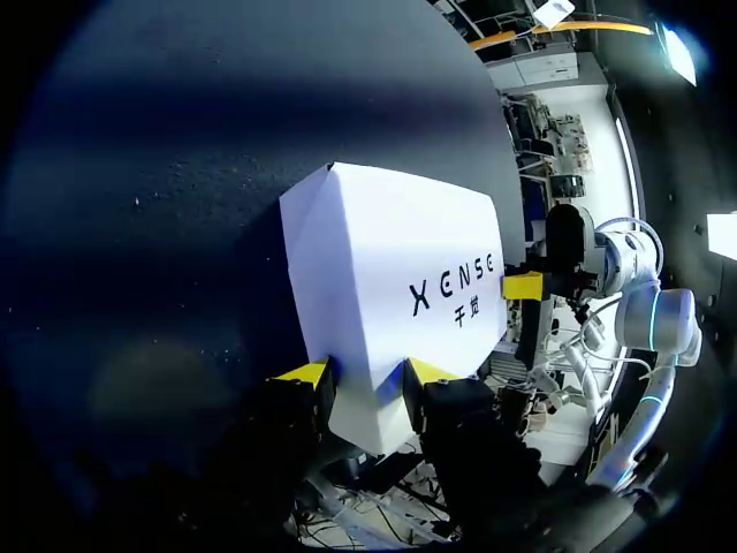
1. Please tell me whether pixel (x=289, y=350) or pixel (x=509, y=99) is farther from the camera.
pixel (x=509, y=99)
2. Please tell me whether the box @ (x=393, y=277) or pixel (x=451, y=391) is farther from the camera.
the box @ (x=393, y=277)
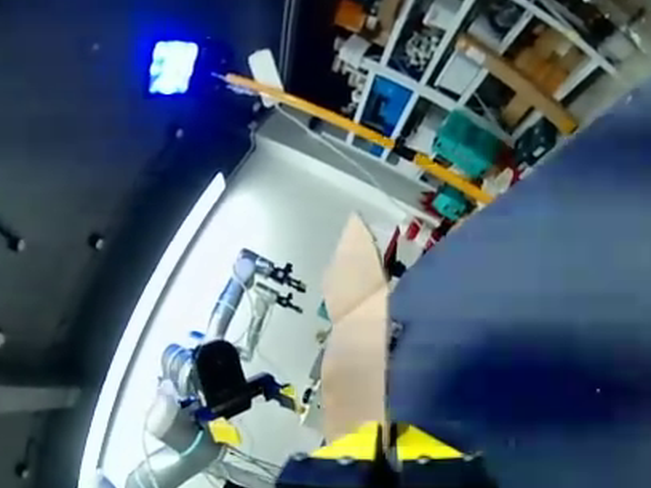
3. Please tell me whether pixel (x=527, y=469) or pixel (x=168, y=317) is farther from the camera.
pixel (x=168, y=317)
4. Please tell me whether pixel (x=450, y=122) or pixel (x=400, y=333) is farther from the camera.
pixel (x=450, y=122)
